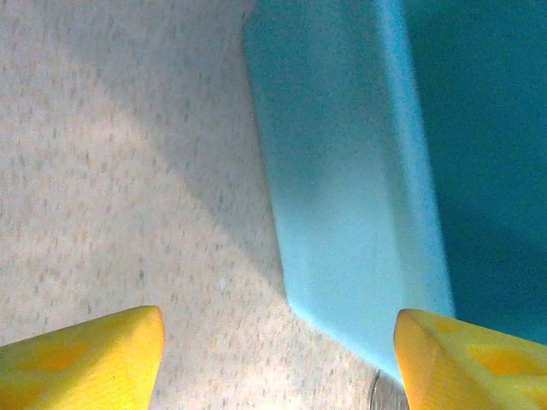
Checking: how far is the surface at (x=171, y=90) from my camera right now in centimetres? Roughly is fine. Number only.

27

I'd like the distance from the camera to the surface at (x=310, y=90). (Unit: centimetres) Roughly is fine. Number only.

20

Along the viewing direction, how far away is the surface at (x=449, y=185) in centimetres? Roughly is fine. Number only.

33

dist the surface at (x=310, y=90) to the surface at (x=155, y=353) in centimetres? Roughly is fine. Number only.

17

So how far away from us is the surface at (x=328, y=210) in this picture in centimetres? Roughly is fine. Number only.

20

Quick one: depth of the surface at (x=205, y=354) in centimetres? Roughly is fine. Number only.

27

